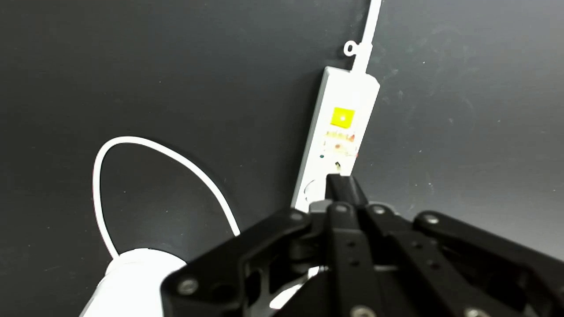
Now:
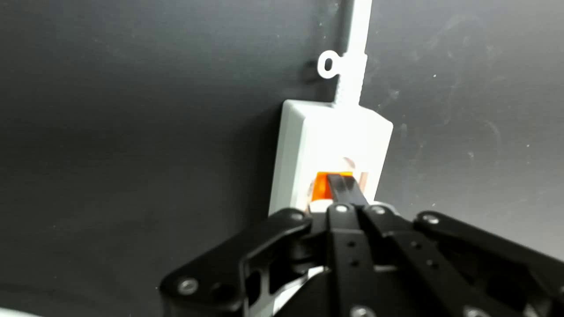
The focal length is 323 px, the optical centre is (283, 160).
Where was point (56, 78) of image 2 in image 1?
[216, 42]
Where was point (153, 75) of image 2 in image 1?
[259, 45]
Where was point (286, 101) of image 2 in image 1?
[326, 67]
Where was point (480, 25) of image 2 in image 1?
[458, 33]
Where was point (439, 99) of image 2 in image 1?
[427, 78]
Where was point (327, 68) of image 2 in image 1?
[349, 50]
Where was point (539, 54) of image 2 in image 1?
[506, 56]
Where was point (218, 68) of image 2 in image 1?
[292, 44]
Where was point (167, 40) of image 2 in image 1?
[269, 28]
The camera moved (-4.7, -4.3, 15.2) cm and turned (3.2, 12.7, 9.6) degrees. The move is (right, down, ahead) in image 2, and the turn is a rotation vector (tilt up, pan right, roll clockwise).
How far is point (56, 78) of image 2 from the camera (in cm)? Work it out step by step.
In image 1: (216, 42)
Lens distortion: small
Corrected for the turn = (216, 42) rotated by (-3.2, -12.7, -9.6) degrees = (120, 73)
Disparity in x = 120 − 56 = 64 px
Pixels from centre = 120 − 283 = -163 px
Depth = (focal length × move right − pixels from centre × move ahead) ÷ disparity = (323 × (-4.7) − (-163) × 15.2) ÷ 64 = (-1518.1 − (-2477.6)) ÷ 64 = 959.5 ÷ 64 = 15.0 cm
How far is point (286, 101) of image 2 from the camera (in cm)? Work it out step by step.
In image 1: (326, 67)
Lens distortion: small
Corrected for the turn = (326, 67) rotated by (-3.2, -12.7, -9.6) degrees = (240, 86)
Disparity in x = 240 − 286 = -46 px
Pixels from centre = 240 − 283 = -43 px
Depth = (focal length × move right − pixels from centre × move ahead) ÷ disparity = (323 × (-4.7) − (-43) × 15.2) ÷ (-46) = (-1518.1 − (-653.6)) ÷ (-46) = -864.5 ÷ (-46) = 18.8 cm
